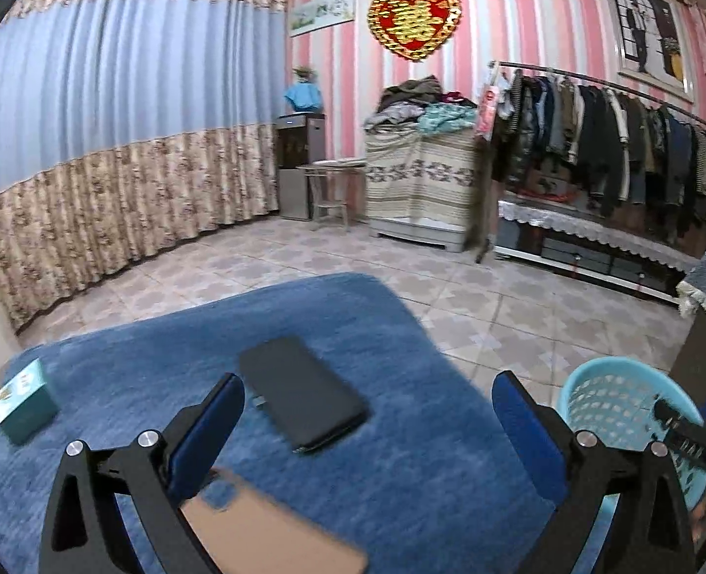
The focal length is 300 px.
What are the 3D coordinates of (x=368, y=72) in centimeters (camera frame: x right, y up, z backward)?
(11.2, 188.6, -218.5)

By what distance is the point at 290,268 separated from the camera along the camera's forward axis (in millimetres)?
1824

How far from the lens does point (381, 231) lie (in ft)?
7.379

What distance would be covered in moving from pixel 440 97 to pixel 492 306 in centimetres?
148.5

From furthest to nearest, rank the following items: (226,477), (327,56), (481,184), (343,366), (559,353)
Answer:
(327,56) > (481,184) > (559,353) > (343,366) > (226,477)

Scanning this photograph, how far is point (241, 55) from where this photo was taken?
206.0 cm

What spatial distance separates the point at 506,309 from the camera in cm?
133.7

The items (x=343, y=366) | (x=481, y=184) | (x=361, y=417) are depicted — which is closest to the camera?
(x=361, y=417)

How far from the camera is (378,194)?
6.963ft

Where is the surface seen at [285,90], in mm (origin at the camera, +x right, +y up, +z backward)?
(-720, 2017, -2609)

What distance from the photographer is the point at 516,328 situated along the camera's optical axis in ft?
3.925

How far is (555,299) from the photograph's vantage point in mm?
1401

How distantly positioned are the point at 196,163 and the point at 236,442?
8.525ft

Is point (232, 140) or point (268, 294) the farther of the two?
point (232, 140)

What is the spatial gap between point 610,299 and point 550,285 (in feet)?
1.455

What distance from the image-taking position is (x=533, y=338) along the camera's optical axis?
1.120 m

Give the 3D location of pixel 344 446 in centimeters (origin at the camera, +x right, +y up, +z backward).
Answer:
(-0.8, -13.5, -23.3)

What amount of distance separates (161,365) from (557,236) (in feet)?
6.774

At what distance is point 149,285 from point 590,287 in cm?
286.8

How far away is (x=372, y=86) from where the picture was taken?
2.229 m

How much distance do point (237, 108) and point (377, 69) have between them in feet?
4.222

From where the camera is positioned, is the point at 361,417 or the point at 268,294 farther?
the point at 268,294

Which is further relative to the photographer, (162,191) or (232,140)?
(232,140)
